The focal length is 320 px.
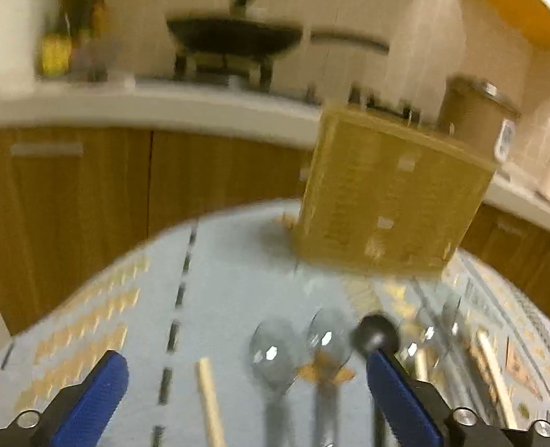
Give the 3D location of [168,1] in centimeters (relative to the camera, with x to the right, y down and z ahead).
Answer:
(-30.1, -70.0, 76.4)

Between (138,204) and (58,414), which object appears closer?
(58,414)

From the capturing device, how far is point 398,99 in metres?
1.04

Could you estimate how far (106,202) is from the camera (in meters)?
0.46

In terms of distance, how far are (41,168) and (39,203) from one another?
0.07 metres

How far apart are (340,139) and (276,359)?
0.570ft

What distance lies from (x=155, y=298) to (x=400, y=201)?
22.4 centimetres

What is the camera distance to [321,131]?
286 millimetres

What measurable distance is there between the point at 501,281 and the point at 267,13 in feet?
3.07

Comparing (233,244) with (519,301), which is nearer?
(233,244)

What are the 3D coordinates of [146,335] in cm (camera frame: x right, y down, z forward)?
(-8.6, 7.4, 19.0)

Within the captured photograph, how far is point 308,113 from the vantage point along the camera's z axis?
44.2 centimetres

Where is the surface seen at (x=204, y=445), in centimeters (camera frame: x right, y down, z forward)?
(-3.6, 11.6, 13.5)

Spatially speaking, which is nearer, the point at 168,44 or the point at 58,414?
the point at 58,414

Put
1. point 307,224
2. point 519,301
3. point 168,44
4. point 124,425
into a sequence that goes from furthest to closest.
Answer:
point 168,44
point 519,301
point 307,224
point 124,425

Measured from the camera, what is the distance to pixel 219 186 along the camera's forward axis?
0.48 m

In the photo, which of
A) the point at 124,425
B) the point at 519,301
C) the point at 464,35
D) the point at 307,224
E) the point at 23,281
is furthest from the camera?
the point at 464,35

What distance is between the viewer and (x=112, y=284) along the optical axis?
0.23 metres

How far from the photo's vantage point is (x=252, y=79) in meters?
0.70

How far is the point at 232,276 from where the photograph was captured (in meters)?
0.27

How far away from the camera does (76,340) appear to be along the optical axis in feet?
0.56

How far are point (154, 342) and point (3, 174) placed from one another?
0.46 m

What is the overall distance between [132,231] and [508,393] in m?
0.56
